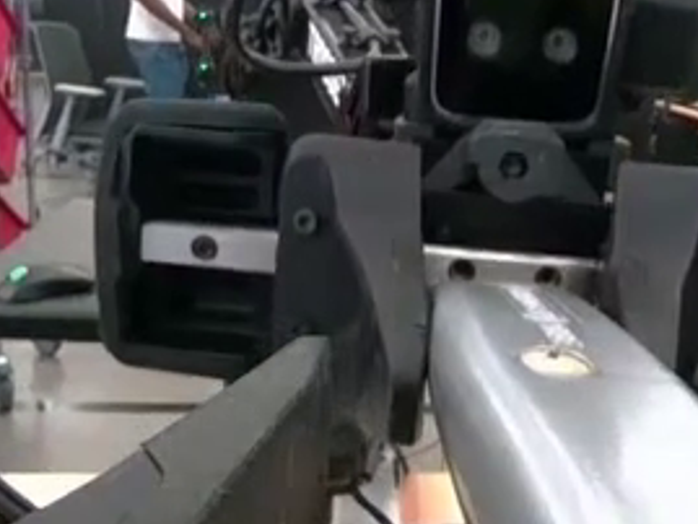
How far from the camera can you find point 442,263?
0.186 m

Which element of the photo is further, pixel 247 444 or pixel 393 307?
pixel 393 307

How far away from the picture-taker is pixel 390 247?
0.521 ft

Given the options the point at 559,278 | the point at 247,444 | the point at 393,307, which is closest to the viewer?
the point at 247,444

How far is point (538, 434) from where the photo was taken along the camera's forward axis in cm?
8.3

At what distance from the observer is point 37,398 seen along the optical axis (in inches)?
108.98

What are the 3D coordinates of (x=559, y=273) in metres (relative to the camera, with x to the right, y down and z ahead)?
(0.047, 0.003, 0.187)

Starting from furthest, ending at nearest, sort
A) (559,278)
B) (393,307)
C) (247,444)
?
1. (559,278)
2. (393,307)
3. (247,444)

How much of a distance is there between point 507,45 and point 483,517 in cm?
13.6

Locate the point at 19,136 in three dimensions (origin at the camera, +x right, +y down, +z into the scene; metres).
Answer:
(-1.175, -0.456, 3.160)

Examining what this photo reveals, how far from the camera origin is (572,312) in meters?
0.118

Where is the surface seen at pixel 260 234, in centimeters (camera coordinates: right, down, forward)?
(-2.0, -0.6, 19.7)

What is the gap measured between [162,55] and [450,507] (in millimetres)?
3415

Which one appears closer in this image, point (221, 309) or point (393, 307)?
point (393, 307)

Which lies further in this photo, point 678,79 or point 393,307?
point 678,79

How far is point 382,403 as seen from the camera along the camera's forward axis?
0.128 metres

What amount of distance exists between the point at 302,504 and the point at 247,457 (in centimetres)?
1.9

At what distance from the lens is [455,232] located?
0.194 meters

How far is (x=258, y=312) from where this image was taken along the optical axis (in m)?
0.206

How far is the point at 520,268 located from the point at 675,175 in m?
0.039

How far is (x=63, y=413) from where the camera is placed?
2.655 m

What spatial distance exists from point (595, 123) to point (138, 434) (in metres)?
2.501

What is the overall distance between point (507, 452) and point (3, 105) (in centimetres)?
308.2
